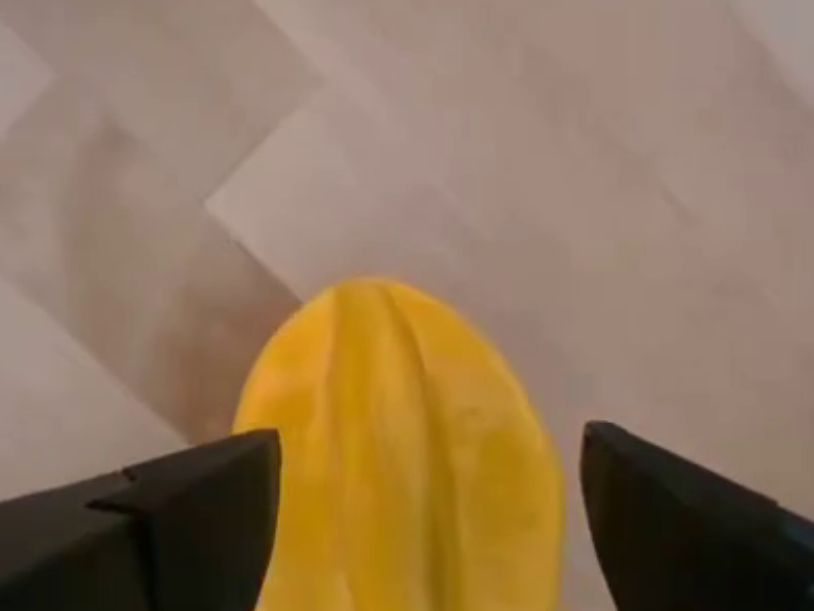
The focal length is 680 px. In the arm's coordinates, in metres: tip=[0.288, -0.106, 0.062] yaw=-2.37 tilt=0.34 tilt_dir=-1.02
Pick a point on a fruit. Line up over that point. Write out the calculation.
Fruit: at (394, 535)
Going straight down, the gripper lands at: (409, 448)
Offset right in the picture ≈ -0.003 m
Offset up in the picture ≈ -0.016 m
Picture right, in the arm's axes = (cos(yaw), sin(yaw)) = (cos(-2.37), sin(-2.37)) = (-0.717, -0.697)
Picture up, in the arm's axes = (-sin(yaw), cos(yaw)) = (0.697, -0.717)
Move = offset right * picture right + offset up * picture up = -0.003 * (-0.717, -0.697) + (-0.016) * (0.697, -0.717) = (-0.009, 0.014) m
Goal = tip + move = (0.288, -0.106) + (-0.009, 0.014) = (0.279, -0.092) m
Distance to move = sqrt((-0.009)^2 + 0.014^2) = 0.017 m
Lined up to begin with (within 0.02 m)? 0.017 < 0.02, so yes
